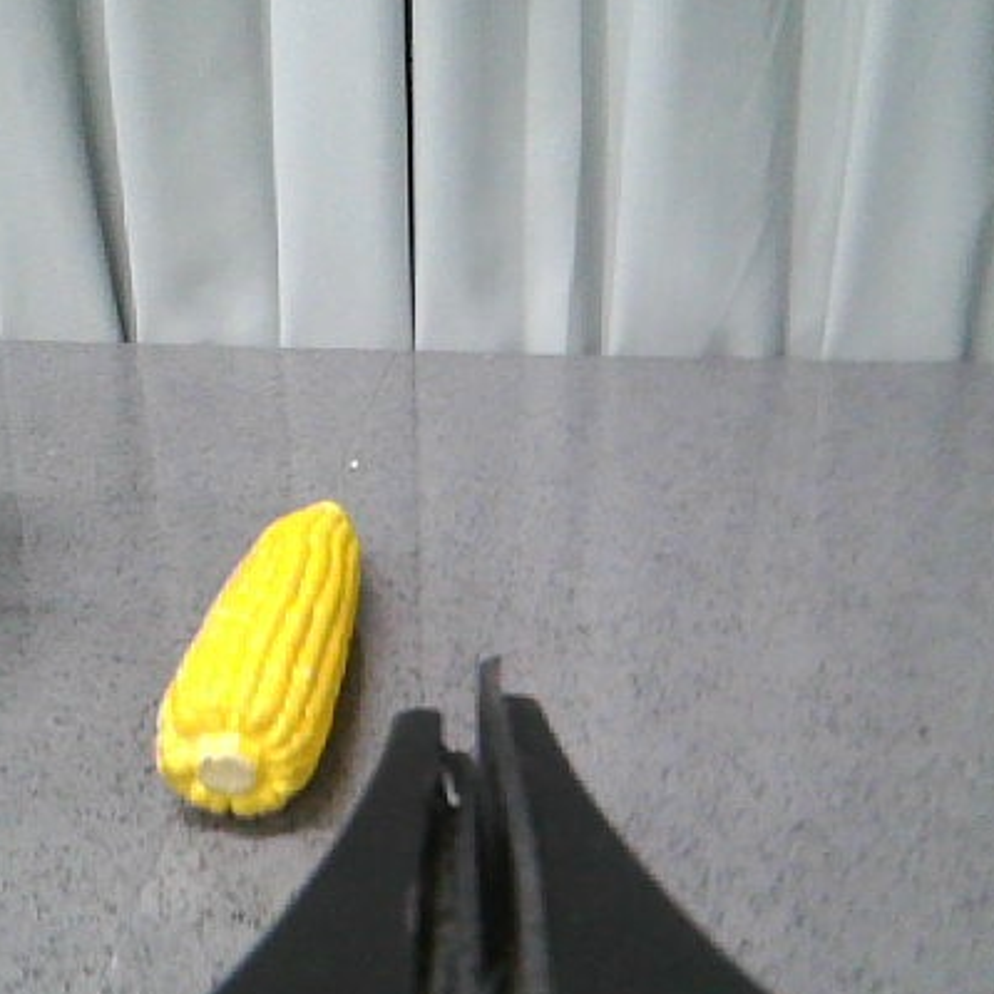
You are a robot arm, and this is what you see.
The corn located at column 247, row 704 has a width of 4.8 centimetres.
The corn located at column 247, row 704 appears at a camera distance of 35.9 centimetres.
